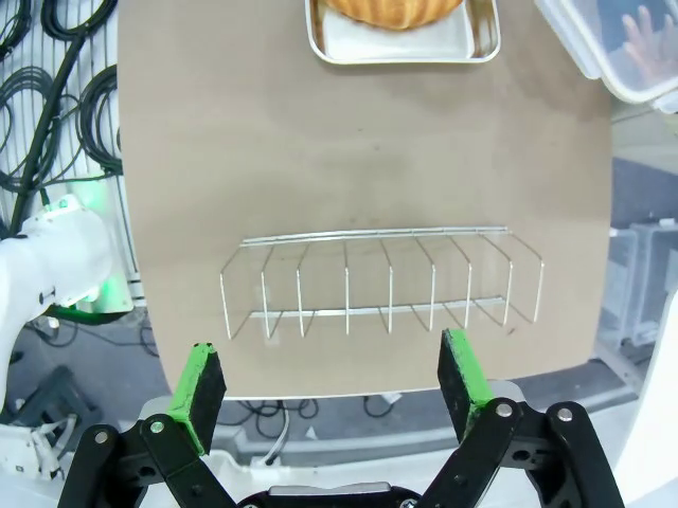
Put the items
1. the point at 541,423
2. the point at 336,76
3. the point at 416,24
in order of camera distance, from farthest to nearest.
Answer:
the point at 336,76 → the point at 416,24 → the point at 541,423

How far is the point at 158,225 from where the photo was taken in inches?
16.76

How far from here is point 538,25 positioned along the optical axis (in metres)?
0.357

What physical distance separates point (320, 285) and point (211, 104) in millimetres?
242

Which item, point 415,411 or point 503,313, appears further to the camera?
point 415,411

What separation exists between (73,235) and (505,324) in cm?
62.6

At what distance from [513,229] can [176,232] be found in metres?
0.397

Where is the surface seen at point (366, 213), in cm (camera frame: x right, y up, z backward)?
(2.5, 5.3, -42.0)

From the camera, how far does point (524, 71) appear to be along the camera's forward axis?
37.3 centimetres

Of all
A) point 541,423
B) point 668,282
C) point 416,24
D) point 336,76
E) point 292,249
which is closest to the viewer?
point 541,423

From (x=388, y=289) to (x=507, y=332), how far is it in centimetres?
16.8

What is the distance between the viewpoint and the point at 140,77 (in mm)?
378

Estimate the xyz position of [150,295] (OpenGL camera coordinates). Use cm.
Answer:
(-24.7, -4.5, -45.0)

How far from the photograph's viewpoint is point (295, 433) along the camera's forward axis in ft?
5.527

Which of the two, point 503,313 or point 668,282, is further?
point 668,282

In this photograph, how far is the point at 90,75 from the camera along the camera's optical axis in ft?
1.578

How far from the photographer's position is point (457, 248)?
0.428m

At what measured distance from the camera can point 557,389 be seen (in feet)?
5.009

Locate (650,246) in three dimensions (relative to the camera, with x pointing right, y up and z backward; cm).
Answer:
(129.2, 6.3, -125.1)

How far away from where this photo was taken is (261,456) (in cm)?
163.1

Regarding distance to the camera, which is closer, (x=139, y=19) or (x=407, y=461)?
(x=139, y=19)

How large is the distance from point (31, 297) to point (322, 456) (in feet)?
5.180

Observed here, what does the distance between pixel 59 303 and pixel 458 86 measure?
0.630 metres
